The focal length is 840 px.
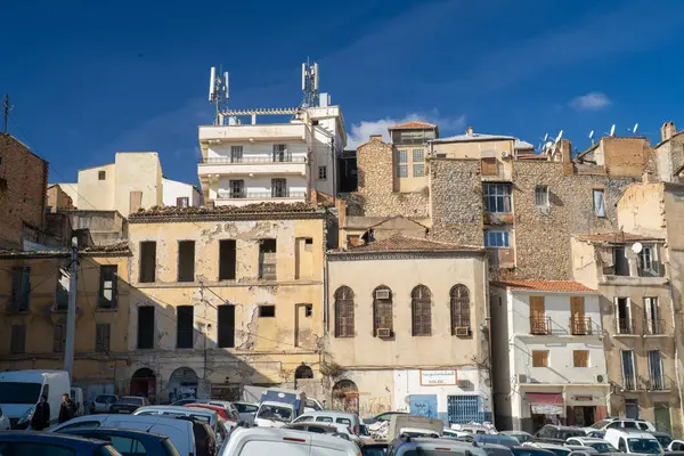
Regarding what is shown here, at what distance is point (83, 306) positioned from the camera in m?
43.8

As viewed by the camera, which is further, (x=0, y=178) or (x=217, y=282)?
(x=0, y=178)

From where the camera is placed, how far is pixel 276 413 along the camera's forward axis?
95.9ft

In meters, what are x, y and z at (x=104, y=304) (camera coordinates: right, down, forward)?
(-12.48, 4.04, 44.03)

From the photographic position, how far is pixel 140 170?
67188 mm

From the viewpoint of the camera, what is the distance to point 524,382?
43.0 m

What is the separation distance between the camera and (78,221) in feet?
198

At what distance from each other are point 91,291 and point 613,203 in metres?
37.0

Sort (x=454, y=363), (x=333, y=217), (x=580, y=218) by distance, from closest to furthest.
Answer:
(x=454, y=363) → (x=333, y=217) → (x=580, y=218)

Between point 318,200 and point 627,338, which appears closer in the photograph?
point 627,338

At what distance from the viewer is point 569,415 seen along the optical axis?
43281 mm

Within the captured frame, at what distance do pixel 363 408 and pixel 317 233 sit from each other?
9385mm

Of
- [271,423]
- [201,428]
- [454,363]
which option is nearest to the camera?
[201,428]

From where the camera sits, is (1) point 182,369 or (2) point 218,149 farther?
(2) point 218,149

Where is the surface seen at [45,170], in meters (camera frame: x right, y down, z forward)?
(-20.56, -3.99, 58.03)

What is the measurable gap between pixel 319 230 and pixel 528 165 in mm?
21789

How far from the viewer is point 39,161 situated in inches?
2263

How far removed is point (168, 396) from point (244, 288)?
21.8 ft

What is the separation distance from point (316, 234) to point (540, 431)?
53.1 feet

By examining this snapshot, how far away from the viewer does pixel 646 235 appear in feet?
168

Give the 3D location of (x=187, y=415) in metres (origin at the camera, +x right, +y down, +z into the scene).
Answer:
(-3.40, 4.13, 18.45)

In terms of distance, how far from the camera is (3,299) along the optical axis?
44.0 meters

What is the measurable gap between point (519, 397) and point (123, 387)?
66.2 ft
